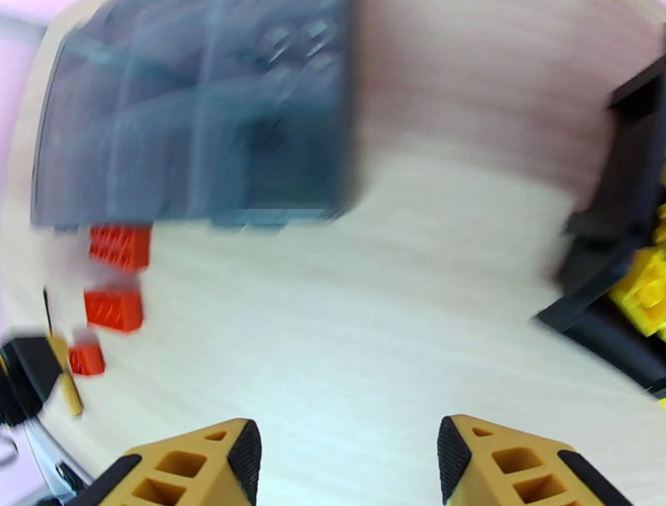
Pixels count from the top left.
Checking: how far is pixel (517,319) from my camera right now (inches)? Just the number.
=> 7.2
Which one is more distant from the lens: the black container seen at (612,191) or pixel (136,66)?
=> pixel (136,66)
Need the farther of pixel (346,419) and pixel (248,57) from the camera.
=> pixel (346,419)
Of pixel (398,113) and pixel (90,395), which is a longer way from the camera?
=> pixel (90,395)
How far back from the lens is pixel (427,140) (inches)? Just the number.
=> 7.3
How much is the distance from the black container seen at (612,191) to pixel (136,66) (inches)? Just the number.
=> 11.3
